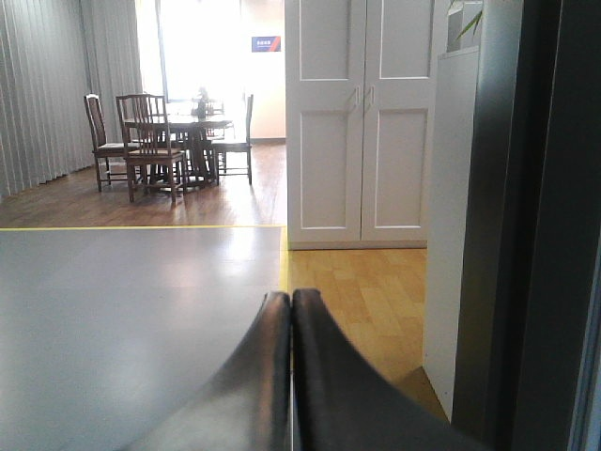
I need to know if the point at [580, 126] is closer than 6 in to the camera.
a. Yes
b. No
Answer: b
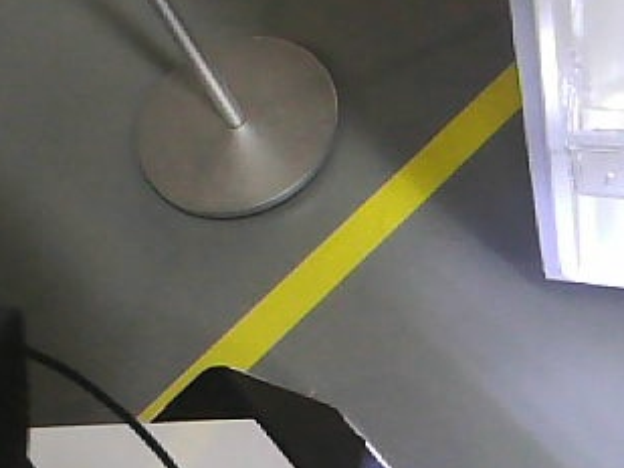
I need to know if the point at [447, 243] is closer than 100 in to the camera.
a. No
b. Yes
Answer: b
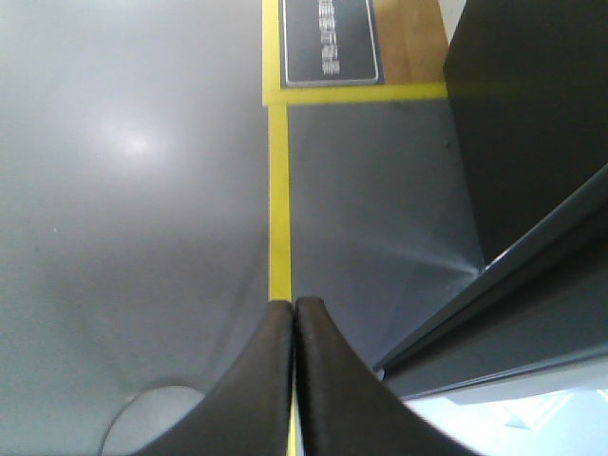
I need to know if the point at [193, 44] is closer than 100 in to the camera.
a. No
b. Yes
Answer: b
